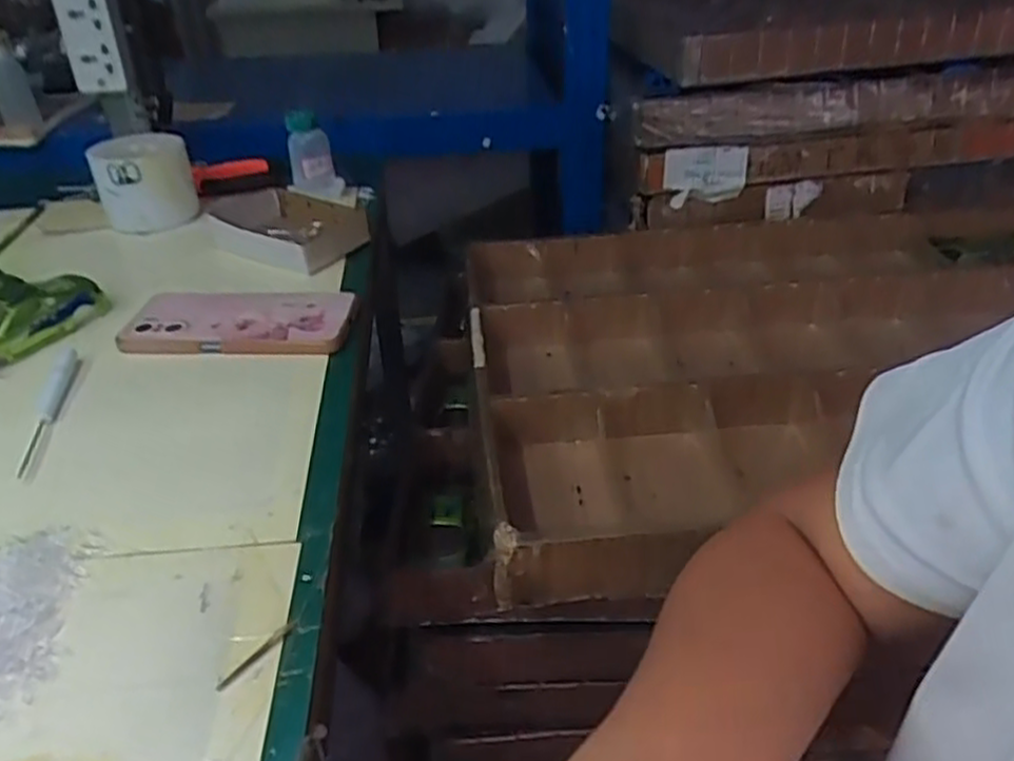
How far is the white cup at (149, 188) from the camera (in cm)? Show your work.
Edges: (131, 134), (156, 232)
Real span across the line of sight: about 9.6 cm
Apparent span = sqrt((156 - 131)^2 + (232 - 134)^2) = 101 px
Focal length: about 780 px
Distance = focal length * real span / apparent span = 780 * 9.6 / 101 = 74.1 cm
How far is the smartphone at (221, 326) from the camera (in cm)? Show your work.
Edges: (120, 329), (350, 328)
Real span across the line of sight: about 16.8 cm
Apparent span = sqrt((350 - 120)^2 + (329 - 328)^2) = 230 px
Distance = focal length * real span / apparent span = 780 * 16.8 / 230 = 57.0 cm
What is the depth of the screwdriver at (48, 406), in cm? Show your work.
Edges: (75, 349), (18, 478)
Real span across the line of sight: about 8.9 cm
Apparent span = sqrt((75 - 18)^2 + (478 - 349)^2) = 141 px
Distance = focal length * real span / apparent span = 780 * 8.9 / 141 = 49.2 cm
